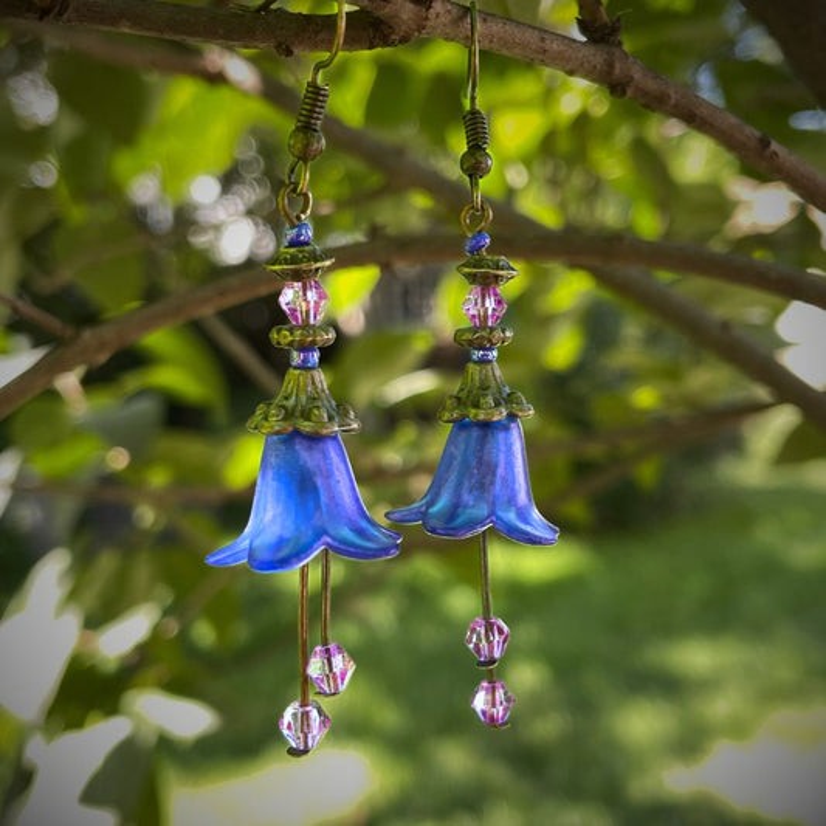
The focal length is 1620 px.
quick q: the green bead cap at 302,408 under 6.6 centimetres from the cam? Return a boolean. -> False
quick q: the faceted bicone bead at 304,726 under 19 centimetres from the cam? Return a boolean. -> True
quick q: the metal coil wire at 312,107 under 20 centimetres from the cam? Return a boolean. -> True
quick q: the brass bead cap at 299,262 under 10 centimetres from the cam? Return a boolean. -> False
quick q: the bell-shaped flower bead at 306,509 under 30 centimetres from the cam? Return a boolean. -> True
quick q: point 752,140 under 30 centimetres from the cam? Return a boolean. -> True
How far apart, point to point, are the bell-shaped flower bead at 306,509 and the green bead cap at 302,408? Say it as you would aloud. -> One centimetre
